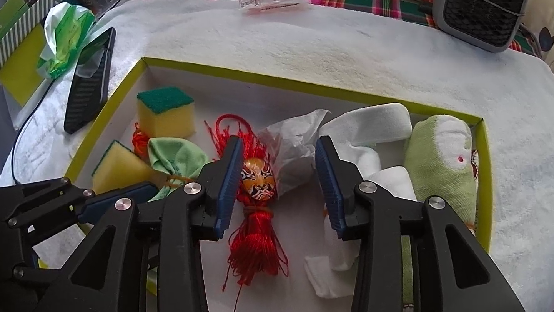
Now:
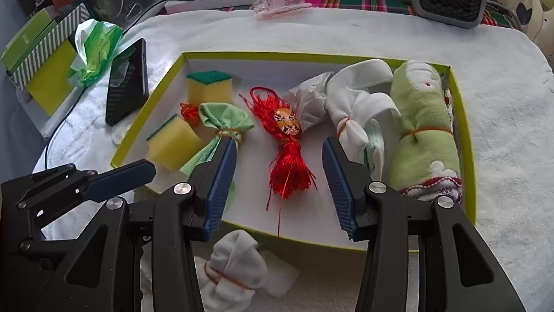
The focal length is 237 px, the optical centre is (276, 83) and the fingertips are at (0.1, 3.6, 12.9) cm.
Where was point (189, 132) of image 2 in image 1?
[137, 171]
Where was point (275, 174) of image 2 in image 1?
[236, 250]
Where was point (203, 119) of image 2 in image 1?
[152, 160]
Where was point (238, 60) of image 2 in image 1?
[207, 76]
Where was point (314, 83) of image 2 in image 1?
[301, 131]
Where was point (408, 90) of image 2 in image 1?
[434, 165]
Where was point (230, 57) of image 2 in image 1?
[197, 70]
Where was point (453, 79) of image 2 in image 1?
[484, 139]
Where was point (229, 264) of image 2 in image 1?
out of view
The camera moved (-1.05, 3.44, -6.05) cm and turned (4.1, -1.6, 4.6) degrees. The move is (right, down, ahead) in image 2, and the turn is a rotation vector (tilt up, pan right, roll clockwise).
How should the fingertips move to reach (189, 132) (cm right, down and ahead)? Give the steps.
Same point in image 1: (137, 171)
Lens distortion: too large to triangulate
Estimated depth ~ 18.0 cm
Right of the camera ~ -7.0 cm
Down from the camera ~ 4.0 cm
From the fingertips = (right, down, depth) - fingertips = (-7.0, 4.0, 18.0) - (0.1, 3.6, 12.9) = (-7.1, 0.4, 5.1) cm
Would closing now pinch that exact spot? no
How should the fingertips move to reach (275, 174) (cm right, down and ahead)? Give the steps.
Same point in image 1: (236, 250)
Lens distortion: too large to triangulate
Estimated depth ~ 15.3 cm
Right of the camera ~ -0.1 cm
Down from the camera ~ 6.2 cm
From the fingertips = (right, down, depth) - fingertips = (-0.1, 6.2, 15.3) - (0.1, 3.6, 12.9) = (-0.2, 2.6, 2.4) cm
Would closing now pinch that exact spot? no
